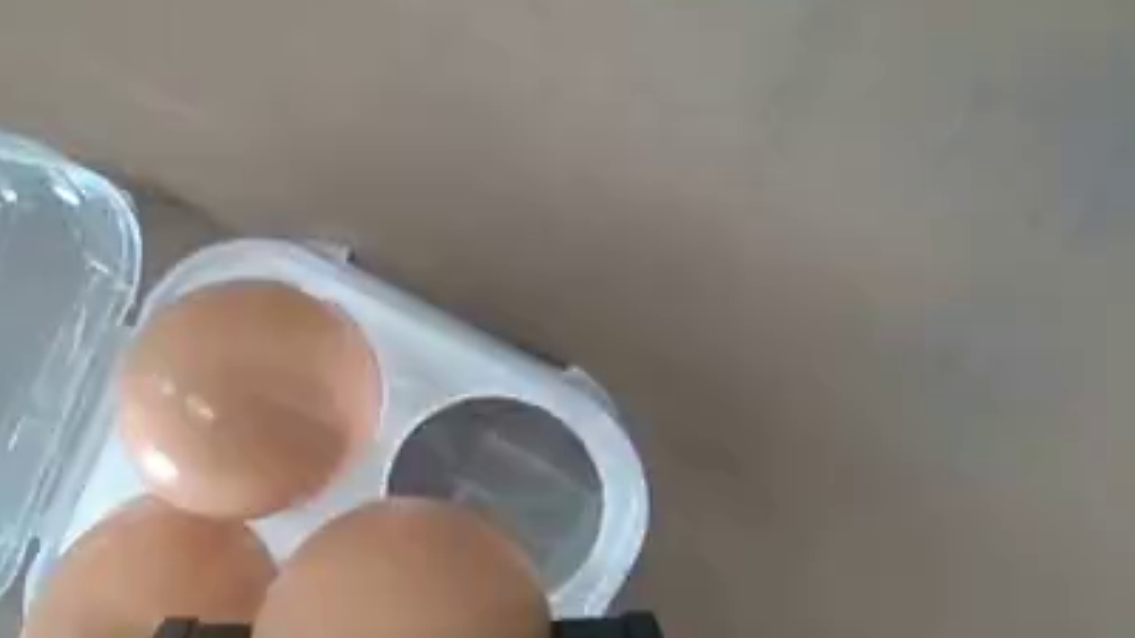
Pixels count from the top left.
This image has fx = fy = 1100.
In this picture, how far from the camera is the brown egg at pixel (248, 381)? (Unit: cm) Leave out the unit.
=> 18.3
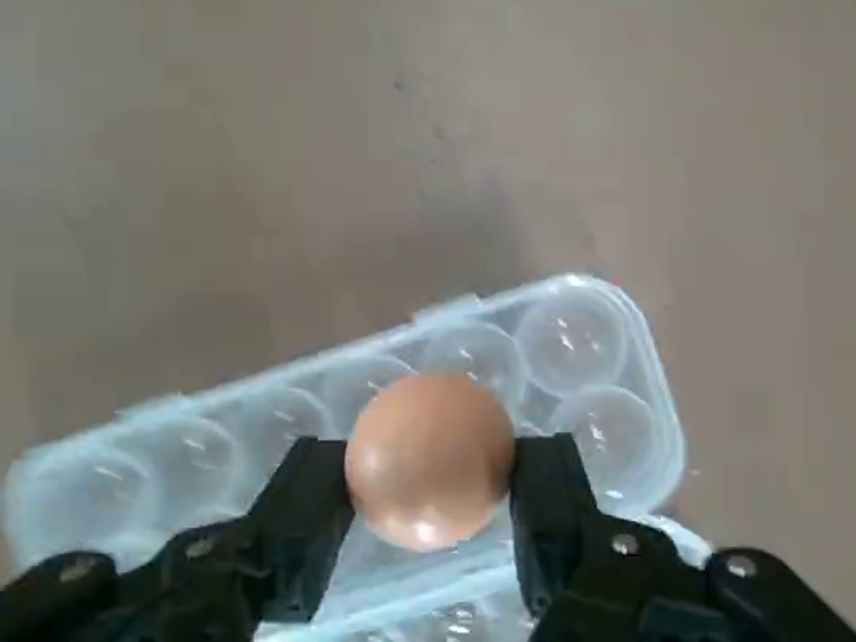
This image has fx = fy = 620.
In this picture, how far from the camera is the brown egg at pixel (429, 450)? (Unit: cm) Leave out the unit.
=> 12.3
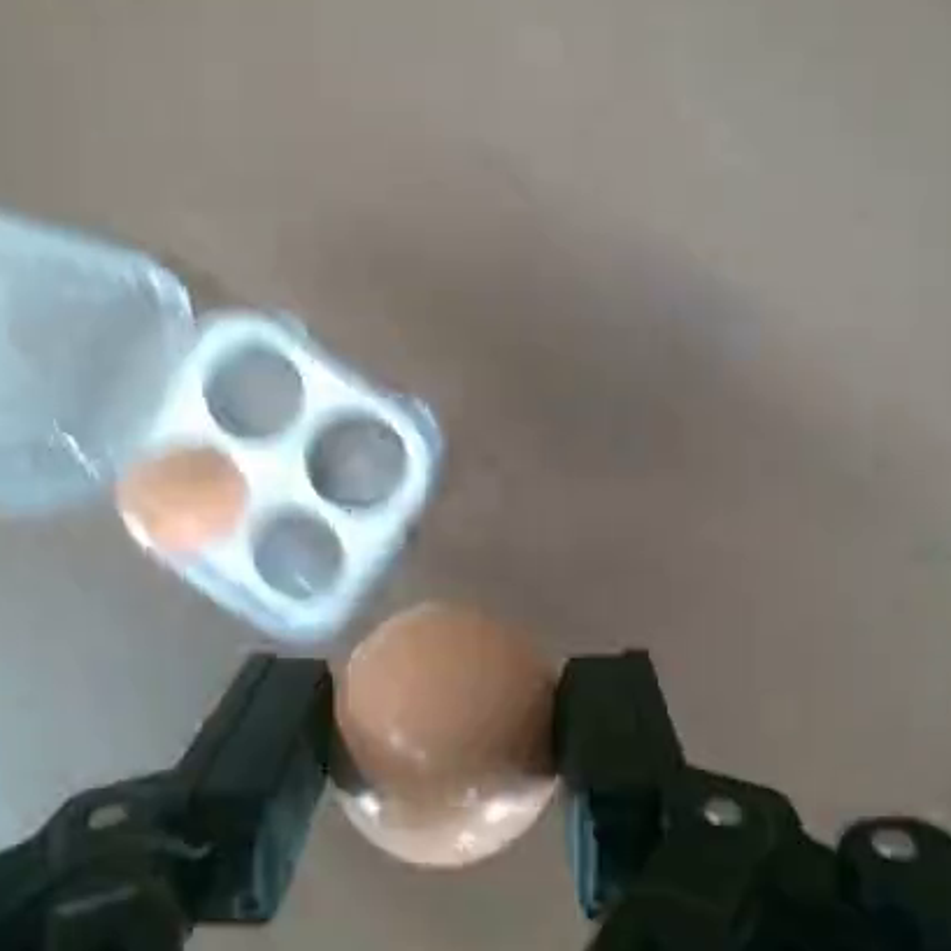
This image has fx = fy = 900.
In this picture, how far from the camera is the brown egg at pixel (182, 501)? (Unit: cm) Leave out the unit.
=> 32.8
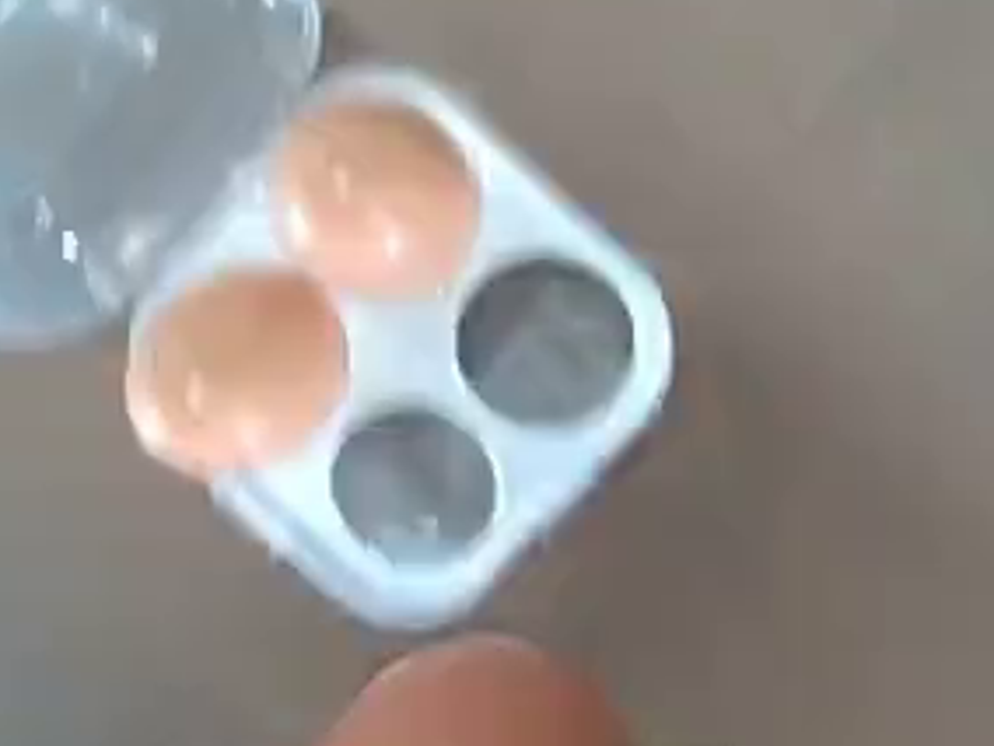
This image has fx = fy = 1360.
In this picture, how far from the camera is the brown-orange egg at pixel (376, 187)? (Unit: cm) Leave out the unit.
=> 27.6
